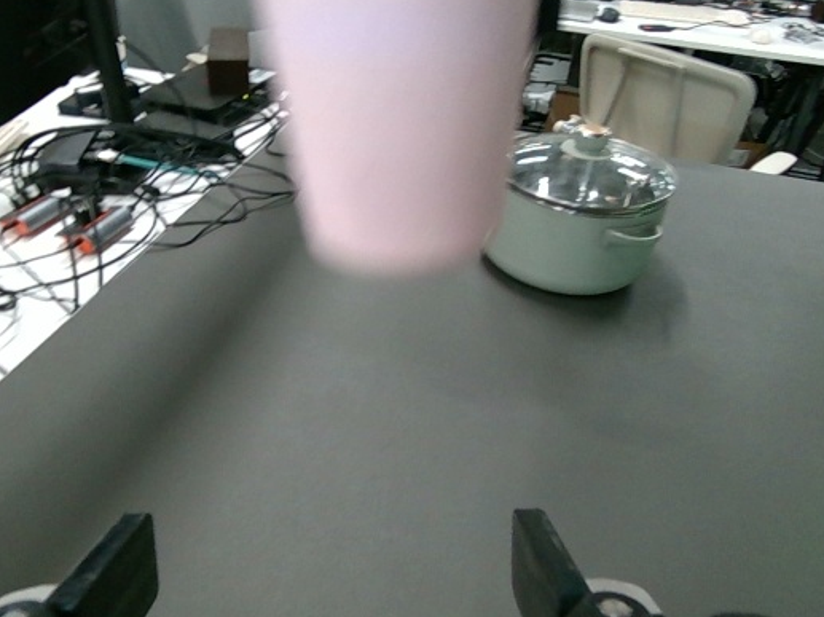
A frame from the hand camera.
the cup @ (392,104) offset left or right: Right 1.6 cm.
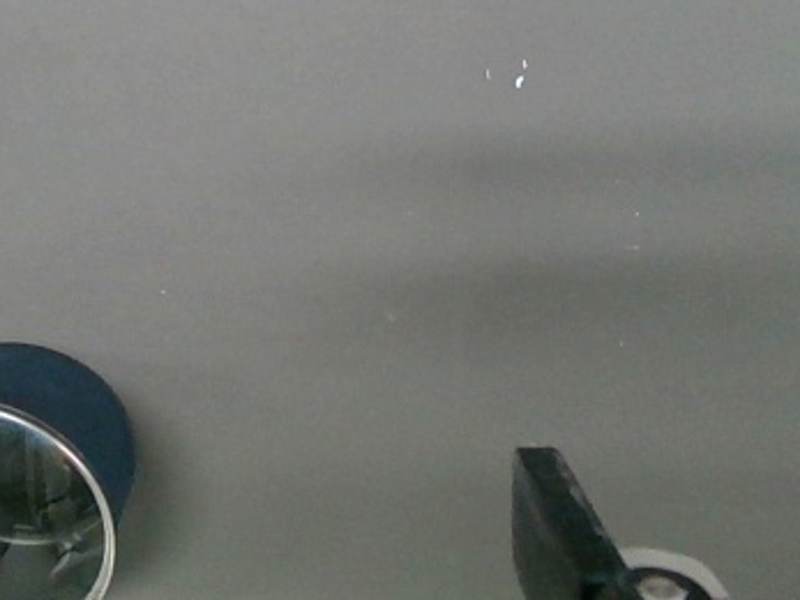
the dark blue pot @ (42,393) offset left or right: Left 15.6 cm.
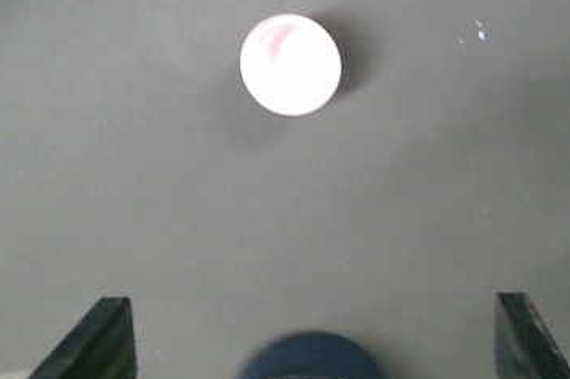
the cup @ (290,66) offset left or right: Left 4.7 cm.
